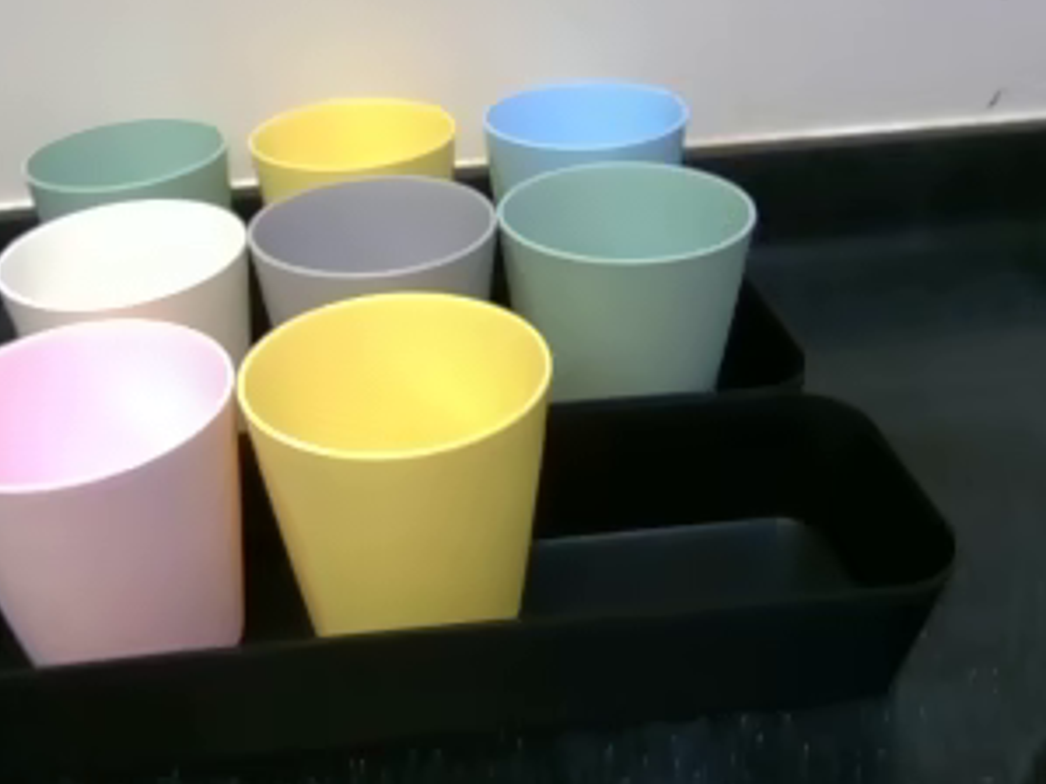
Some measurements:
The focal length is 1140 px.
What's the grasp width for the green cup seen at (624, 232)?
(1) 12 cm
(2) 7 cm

(2) 7 cm

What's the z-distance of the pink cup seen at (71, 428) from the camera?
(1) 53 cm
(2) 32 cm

(2) 32 cm

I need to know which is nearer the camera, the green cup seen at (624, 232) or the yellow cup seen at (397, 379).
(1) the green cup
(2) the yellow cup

(2) the yellow cup

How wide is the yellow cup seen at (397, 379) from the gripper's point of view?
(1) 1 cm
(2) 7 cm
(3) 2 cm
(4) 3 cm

(2) 7 cm

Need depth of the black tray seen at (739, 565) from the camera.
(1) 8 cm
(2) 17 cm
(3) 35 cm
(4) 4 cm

(3) 35 cm

